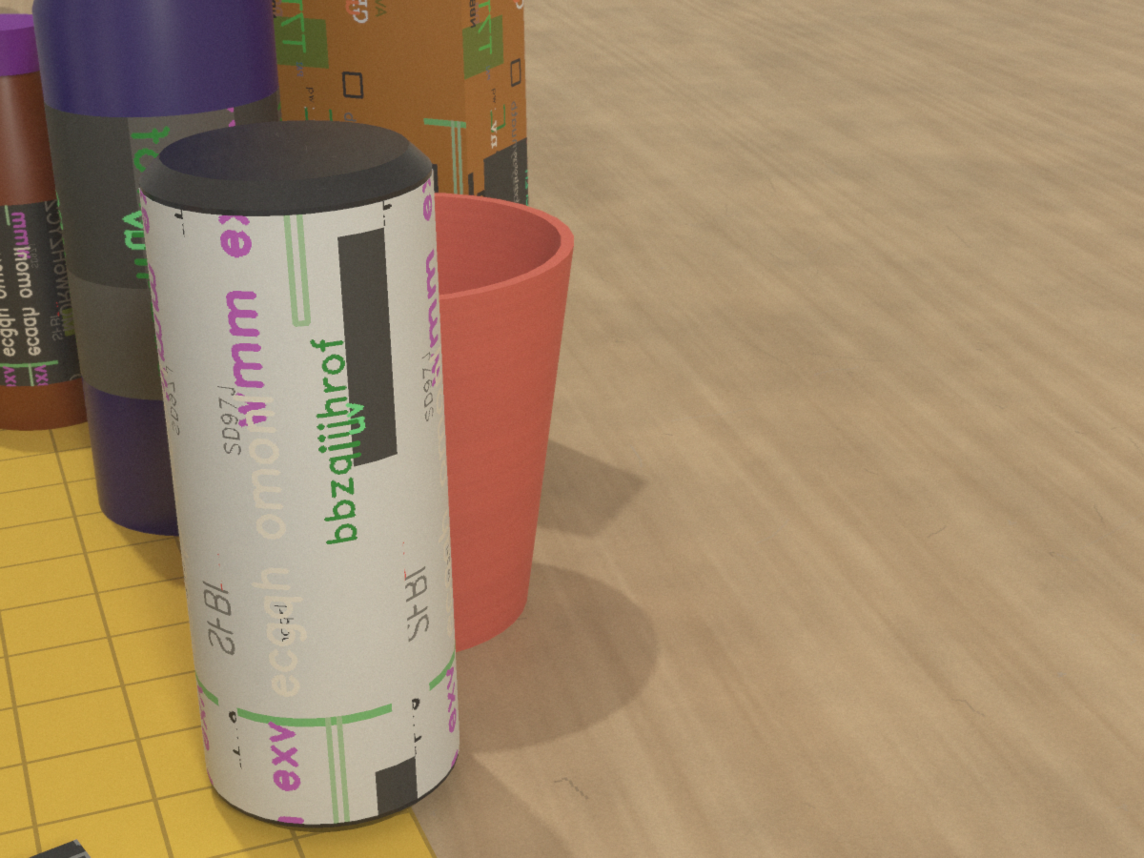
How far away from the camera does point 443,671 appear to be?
0.346m

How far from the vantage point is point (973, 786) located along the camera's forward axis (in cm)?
35.7

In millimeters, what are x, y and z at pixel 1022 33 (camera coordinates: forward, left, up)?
(1122, -294, 258)

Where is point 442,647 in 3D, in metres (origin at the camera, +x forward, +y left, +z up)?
(0.344, 0.026, -0.044)

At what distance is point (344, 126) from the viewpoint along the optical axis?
12.94 inches

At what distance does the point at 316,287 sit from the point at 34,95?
0.252 meters

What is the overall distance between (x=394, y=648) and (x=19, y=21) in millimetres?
277

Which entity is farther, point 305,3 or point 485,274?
point 305,3

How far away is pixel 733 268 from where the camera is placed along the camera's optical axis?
26.70 inches

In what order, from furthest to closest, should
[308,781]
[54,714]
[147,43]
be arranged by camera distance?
[147,43]
[54,714]
[308,781]

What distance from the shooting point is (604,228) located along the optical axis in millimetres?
731

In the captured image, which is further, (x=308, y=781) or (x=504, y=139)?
(x=504, y=139)

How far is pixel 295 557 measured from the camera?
316mm

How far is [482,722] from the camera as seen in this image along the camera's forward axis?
382mm

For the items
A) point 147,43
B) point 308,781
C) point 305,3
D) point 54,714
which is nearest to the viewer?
point 308,781

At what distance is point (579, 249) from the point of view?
70.4 centimetres

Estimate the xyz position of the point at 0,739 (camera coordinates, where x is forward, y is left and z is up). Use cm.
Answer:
(37.8, 12.6, -6.8)

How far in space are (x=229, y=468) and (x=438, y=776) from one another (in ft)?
0.272

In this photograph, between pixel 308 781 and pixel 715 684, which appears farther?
pixel 715 684

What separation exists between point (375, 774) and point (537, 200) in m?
0.466

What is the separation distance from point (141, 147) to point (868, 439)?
0.757ft

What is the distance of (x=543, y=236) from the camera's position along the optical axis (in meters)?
0.415

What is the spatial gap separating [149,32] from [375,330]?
15.0 centimetres
